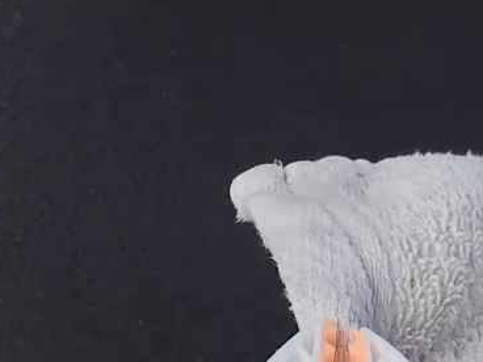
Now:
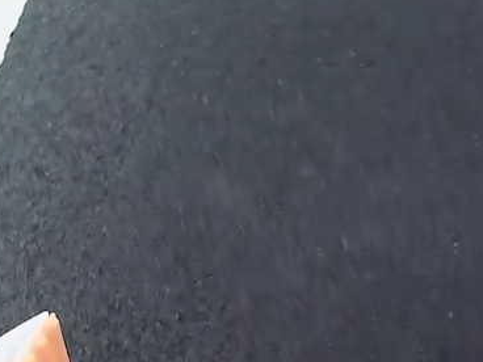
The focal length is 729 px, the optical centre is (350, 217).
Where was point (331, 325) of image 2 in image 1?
out of view
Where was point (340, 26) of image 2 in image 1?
out of view
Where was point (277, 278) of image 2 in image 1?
out of view
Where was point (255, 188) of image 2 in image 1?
out of view
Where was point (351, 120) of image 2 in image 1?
[15, 101]
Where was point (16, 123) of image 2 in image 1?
out of view
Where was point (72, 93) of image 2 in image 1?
out of view
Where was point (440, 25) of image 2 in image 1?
out of view
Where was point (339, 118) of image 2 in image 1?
[2, 104]
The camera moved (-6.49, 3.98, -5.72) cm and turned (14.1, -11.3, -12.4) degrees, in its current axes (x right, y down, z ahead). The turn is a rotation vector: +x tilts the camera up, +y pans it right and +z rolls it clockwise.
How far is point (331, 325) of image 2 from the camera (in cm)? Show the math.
In image 1: out of view, so can't triangulate
Estimated depth ≈ 24.4 cm
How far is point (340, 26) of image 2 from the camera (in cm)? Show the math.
In image 1: out of view, so can't triangulate
Estimated depth ≈ 34.4 cm
